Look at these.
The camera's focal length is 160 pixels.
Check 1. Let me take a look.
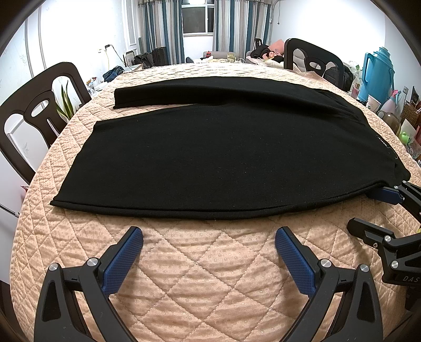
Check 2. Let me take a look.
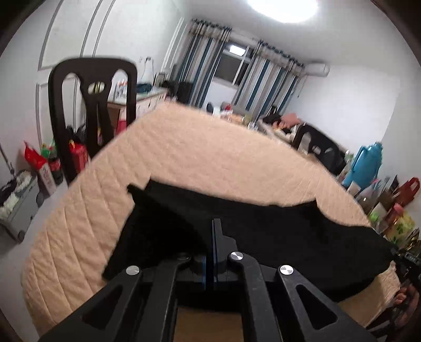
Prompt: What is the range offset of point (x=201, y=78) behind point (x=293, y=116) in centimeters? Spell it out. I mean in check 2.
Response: Fifty-five centimetres

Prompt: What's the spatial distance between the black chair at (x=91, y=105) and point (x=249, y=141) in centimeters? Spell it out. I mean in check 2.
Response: Fifty-seven centimetres

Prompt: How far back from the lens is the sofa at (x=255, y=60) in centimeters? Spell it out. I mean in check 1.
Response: Two hundred thirty-three centimetres

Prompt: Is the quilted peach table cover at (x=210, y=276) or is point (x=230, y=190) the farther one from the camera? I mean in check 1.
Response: Point (x=230, y=190)

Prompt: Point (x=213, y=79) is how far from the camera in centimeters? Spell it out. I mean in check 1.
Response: Twenty-nine centimetres

